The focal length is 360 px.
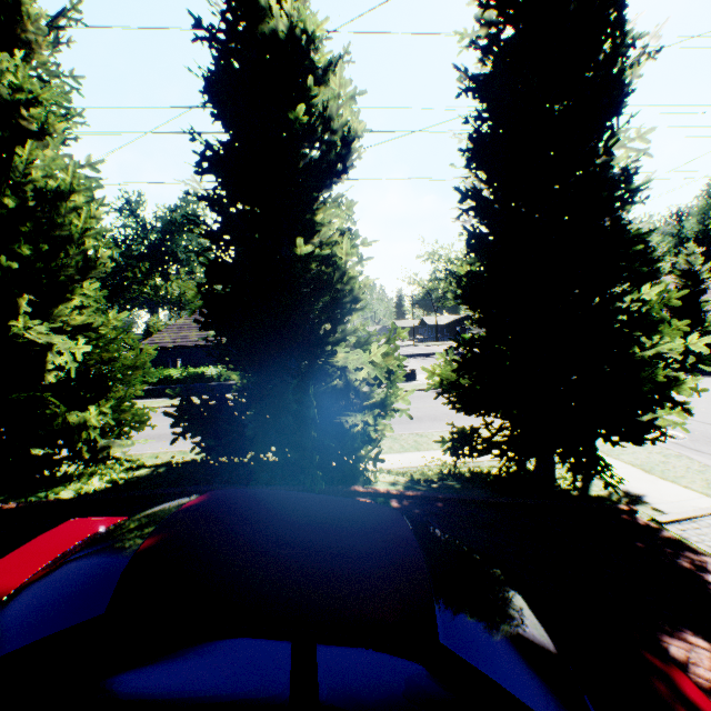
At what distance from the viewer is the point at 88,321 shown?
7359mm

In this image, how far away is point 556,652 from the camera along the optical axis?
219 cm

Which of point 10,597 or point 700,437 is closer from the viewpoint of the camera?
point 10,597

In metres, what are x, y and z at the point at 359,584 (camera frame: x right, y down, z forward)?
(0.02, 1.23, 1.91)

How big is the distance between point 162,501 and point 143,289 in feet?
250

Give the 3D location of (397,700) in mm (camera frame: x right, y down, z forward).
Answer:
(185, 1530, 1577)

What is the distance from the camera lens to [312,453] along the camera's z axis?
254 inches

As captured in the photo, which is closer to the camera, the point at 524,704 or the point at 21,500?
the point at 524,704

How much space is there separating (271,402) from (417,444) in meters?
6.91

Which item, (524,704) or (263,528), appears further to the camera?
(263,528)

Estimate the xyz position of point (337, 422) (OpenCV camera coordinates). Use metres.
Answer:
(-0.37, 1.34, 7.09)

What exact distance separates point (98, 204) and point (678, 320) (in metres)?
37.6

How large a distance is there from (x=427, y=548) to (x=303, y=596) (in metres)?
1.03

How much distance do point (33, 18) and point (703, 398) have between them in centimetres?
2510

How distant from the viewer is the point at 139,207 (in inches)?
3066

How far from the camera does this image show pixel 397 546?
231 centimetres

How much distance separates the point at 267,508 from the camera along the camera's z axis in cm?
254

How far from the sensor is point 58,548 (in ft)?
8.32

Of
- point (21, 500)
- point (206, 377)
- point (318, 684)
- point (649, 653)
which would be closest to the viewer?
point (318, 684)

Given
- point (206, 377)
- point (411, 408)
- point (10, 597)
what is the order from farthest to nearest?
point (206, 377) > point (411, 408) > point (10, 597)

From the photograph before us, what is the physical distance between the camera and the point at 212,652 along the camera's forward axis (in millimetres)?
1588

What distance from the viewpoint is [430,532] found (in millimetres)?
2818

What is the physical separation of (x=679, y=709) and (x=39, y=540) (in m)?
4.31
